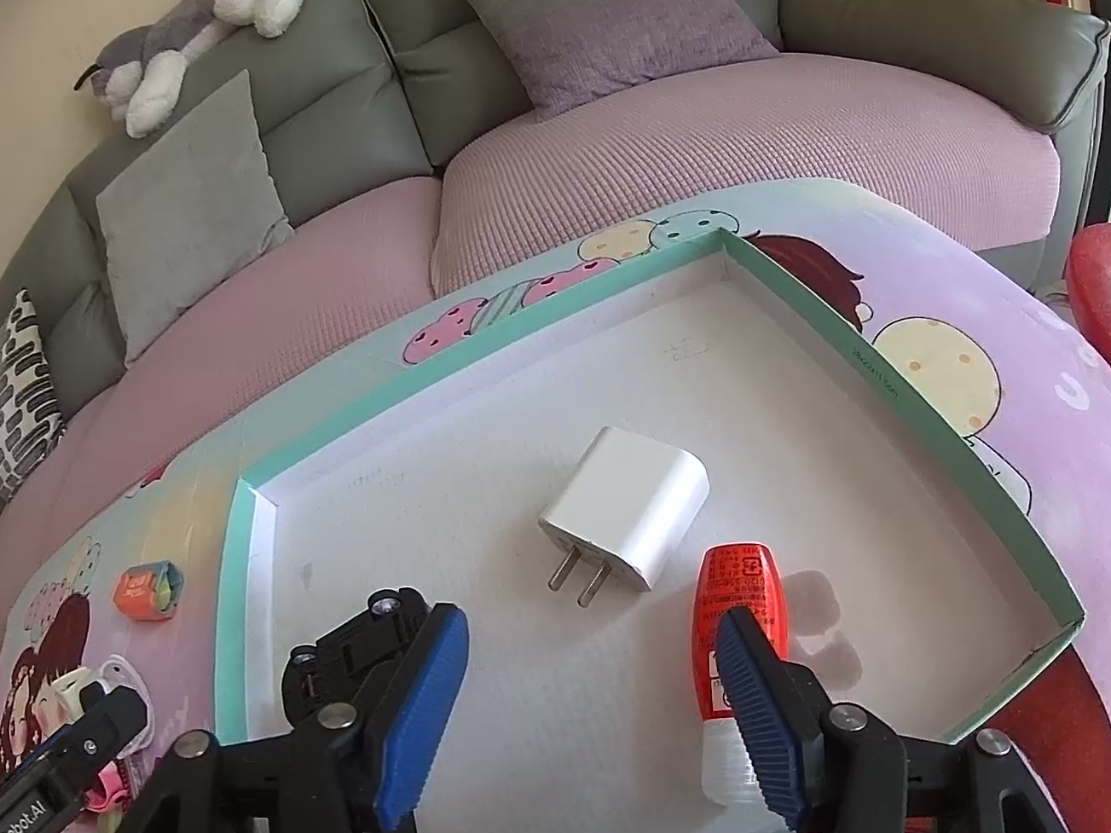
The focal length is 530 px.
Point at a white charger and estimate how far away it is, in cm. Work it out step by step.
Pixel: (636, 492)
Opposite edges: (565, 487), (670, 551)
Apparent size = √((670 - 565)² + (551 - 487)²) = 123 px
Actual size ≈ 4.0 cm
Depth = focal length × actual size / apparent size = 530 × 4.0 / 123 = 17.2 cm
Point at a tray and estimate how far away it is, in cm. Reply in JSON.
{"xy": [565, 800], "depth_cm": 14.0}
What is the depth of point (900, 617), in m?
0.138
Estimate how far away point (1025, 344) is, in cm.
17.1
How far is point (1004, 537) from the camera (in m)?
0.124
